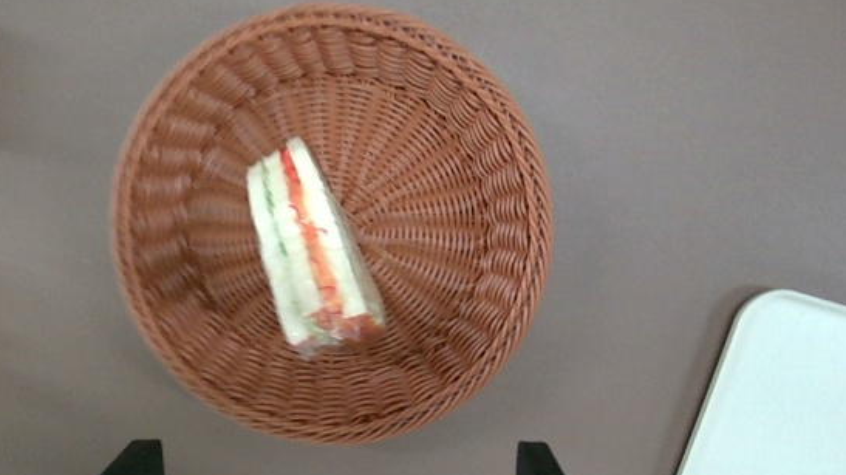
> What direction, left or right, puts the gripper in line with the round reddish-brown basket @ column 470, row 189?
Confirmed: right.
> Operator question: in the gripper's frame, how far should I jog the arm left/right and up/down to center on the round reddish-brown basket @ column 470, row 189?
Go 73 mm right and 56 mm up.
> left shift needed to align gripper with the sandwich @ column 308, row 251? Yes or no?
yes
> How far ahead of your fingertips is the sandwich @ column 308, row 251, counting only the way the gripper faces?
I'd say 195 mm.
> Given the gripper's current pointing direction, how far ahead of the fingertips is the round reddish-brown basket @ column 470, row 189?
286 mm in the pointing direction.
